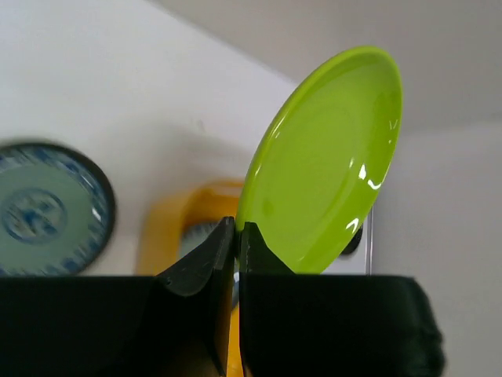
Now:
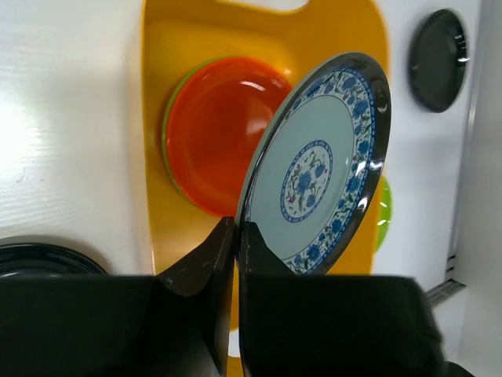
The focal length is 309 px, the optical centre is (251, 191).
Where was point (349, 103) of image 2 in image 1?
hidden
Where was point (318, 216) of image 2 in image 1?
hidden
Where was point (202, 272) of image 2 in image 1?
on the gripper
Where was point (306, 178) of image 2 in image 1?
hidden
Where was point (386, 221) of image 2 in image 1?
hidden
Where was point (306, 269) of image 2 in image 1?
hidden
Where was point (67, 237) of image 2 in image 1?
hidden
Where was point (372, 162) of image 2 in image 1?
moved
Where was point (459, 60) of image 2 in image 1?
hidden
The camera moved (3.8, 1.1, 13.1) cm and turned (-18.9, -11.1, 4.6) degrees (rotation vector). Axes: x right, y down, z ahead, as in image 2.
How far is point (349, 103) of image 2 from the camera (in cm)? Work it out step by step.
In image 1: hidden, so can't triangulate
Depth ≈ 17.4 cm
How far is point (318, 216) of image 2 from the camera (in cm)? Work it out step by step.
In image 1: hidden, so can't triangulate
Depth ≈ 20.0 cm
